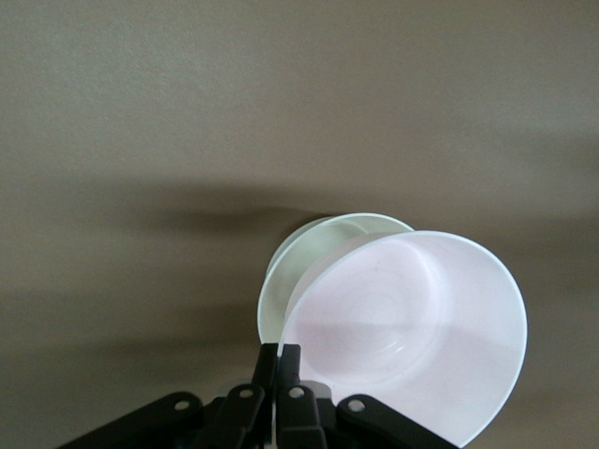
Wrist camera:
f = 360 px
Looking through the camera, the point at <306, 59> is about 22.2 centimetres away.
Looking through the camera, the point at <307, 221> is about 25.0 centimetres away.
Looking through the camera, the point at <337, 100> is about 23.4 centimetres away.
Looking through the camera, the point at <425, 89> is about 24.7 centimetres away.
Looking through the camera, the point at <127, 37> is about 19.6 centimetres away.
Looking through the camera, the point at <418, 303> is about 20.4 centimetres away.
